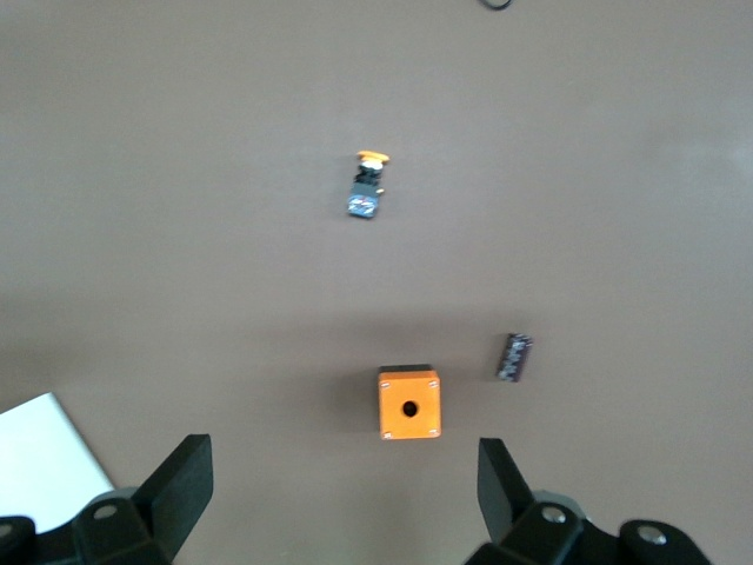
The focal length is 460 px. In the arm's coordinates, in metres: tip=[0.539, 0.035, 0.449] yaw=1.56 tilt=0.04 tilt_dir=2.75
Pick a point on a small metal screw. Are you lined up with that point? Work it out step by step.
Small metal screw: pixel (650, 534)
Spot straight below the gripper: (363, 302)
Error right in the picture ≈ 0.067 m
Error up in the picture ≈ 0.011 m, after correcting for the viewing angle (in raw pixels, the point is below the landing spot)
Picture right, in the arm's axes = (cos(yaw), sin(yaw)) = (cos(1.56), sin(1.56)) = (0.011, 1.000)
Picture up, in the arm's axes = (-sin(yaw), cos(yaw)) = (-1.000, 0.011)
Move = error right × picture right + error up × picture up = 0.067 × (0.011, 1.000) + 0.011 × (-1.000, 0.011) = (-0.010, 0.067) m
Goal = tip + move = (0.539, 0.035) + (-0.010, 0.067) = (0.529, 0.102) m
Distance to move = √((-0.010)² + 0.067²) = 0.068 m
Lined up (within 0.02 m)? 0.068 ≥ 0.02, so no
